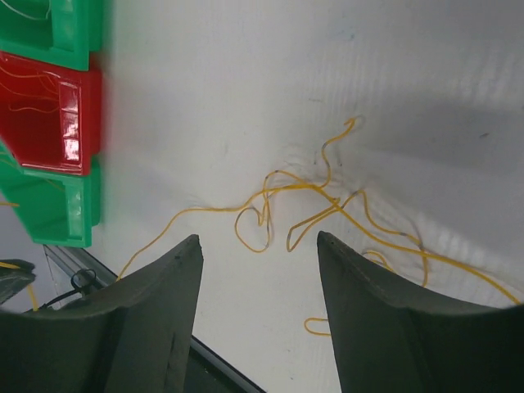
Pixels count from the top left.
the depth move for the red bin at (50, 102) to reach the green bin at (57, 32), relative to the camera, is closer
For the red bin at (50, 102) versus the green bin at (57, 32) in the camera frame, the vertical direction is down.
Horizontal side of the fingertips where the red bin at (50, 102) appears: left
Increasing the gripper's distance from the green bin at (57, 32) requires a lateral move to the right.
